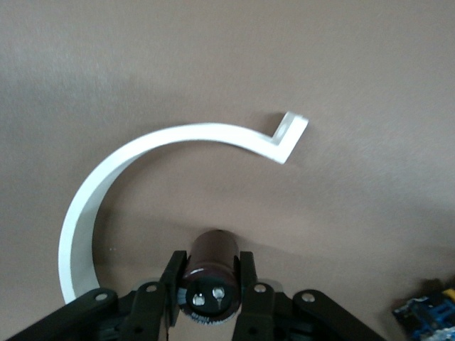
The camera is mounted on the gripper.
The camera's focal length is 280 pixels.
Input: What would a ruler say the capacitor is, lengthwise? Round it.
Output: 0.05 m
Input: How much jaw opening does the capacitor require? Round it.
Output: 0.03 m
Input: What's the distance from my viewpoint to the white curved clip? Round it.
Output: 0.14 m
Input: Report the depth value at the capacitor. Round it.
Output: 0.12 m
